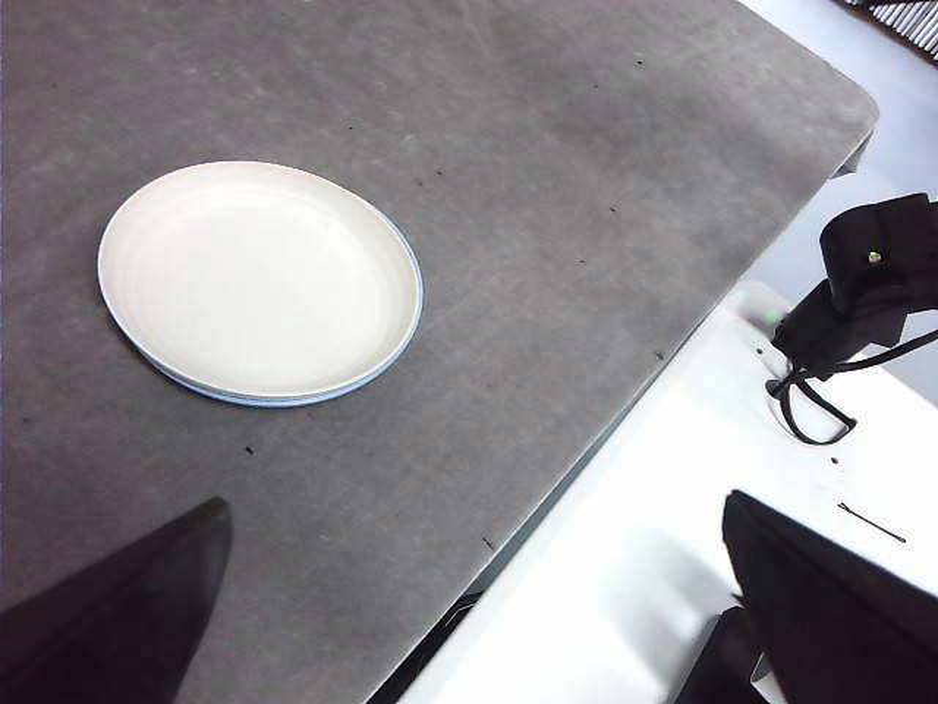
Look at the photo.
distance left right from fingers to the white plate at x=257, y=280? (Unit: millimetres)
161 mm left

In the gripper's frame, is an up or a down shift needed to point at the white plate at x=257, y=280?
down

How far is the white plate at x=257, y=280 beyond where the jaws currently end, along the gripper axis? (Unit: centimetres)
36.2 cm

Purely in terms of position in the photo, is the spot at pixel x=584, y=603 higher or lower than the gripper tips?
lower

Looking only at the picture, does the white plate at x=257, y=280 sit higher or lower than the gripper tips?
higher

